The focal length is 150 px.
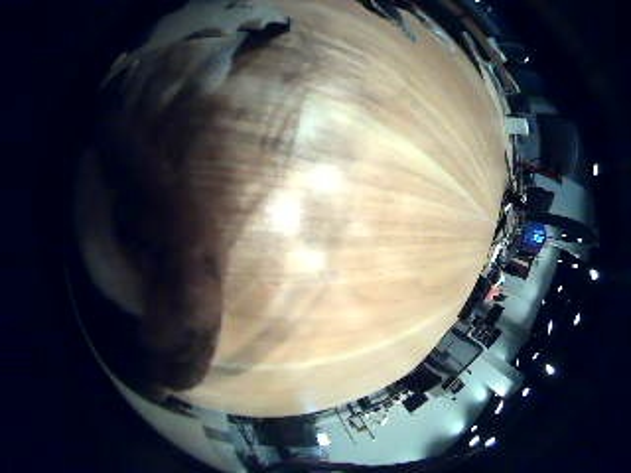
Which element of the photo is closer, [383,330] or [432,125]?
[432,125]

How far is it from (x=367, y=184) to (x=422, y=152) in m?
0.045

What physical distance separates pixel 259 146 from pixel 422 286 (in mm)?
144

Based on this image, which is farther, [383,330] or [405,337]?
[405,337]

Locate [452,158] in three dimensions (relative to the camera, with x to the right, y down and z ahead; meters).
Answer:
(0.092, -0.044, 0.085)

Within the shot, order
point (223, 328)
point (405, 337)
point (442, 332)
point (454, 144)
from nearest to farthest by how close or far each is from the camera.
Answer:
point (223, 328)
point (454, 144)
point (405, 337)
point (442, 332)

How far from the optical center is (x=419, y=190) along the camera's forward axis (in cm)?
7.7

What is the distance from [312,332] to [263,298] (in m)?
0.039

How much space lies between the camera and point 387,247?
0.077 meters

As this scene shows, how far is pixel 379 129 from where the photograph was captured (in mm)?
61

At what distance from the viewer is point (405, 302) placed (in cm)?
9.9

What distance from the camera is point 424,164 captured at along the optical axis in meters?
0.075

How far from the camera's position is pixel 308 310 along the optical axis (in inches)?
2.70

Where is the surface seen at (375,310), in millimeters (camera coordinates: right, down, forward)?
(31, 63, 87)

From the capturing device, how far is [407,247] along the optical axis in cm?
8.3

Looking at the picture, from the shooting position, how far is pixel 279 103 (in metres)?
0.045

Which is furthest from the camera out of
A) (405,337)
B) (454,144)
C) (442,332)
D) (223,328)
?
(442,332)

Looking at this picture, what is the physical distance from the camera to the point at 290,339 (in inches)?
2.74

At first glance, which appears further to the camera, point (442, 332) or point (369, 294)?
point (442, 332)

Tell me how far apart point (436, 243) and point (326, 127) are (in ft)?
0.358

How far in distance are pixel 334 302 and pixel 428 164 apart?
0.320ft

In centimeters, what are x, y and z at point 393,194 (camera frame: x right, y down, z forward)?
(3.2, -1.2, 7.1)

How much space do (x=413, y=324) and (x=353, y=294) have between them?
10.9cm
